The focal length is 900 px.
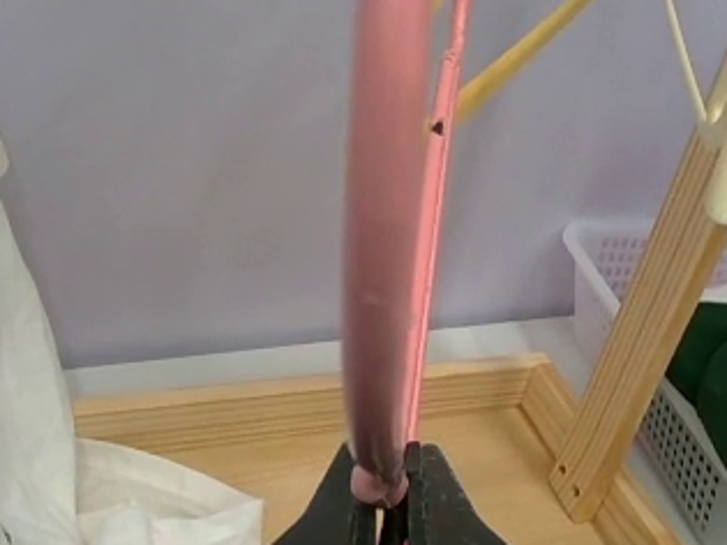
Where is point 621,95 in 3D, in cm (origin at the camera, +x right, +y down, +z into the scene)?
(21.4, -14.5, 74.8)

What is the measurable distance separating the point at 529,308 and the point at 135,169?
0.403 meters

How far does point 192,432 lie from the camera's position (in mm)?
638

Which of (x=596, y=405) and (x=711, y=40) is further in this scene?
(x=711, y=40)

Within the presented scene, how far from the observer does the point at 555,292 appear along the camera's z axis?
0.862 m

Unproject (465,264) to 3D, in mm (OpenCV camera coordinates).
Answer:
(90, -6, 799)

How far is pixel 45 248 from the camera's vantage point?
2.122ft

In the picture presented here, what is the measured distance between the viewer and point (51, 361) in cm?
57.0

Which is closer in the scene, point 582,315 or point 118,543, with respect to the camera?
point 118,543

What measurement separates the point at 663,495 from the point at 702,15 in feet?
1.270

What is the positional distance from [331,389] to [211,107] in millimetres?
215

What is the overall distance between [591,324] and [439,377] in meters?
0.174

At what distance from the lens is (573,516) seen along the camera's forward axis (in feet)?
2.109

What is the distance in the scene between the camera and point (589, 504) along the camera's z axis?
2.081ft

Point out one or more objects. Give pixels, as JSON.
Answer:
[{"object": "rod", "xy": [393, 137]}]

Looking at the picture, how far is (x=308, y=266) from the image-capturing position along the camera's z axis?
0.739 meters

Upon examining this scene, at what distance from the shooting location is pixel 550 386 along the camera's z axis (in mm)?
701

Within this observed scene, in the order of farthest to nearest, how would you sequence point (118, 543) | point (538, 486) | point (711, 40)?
point (711, 40) > point (538, 486) > point (118, 543)
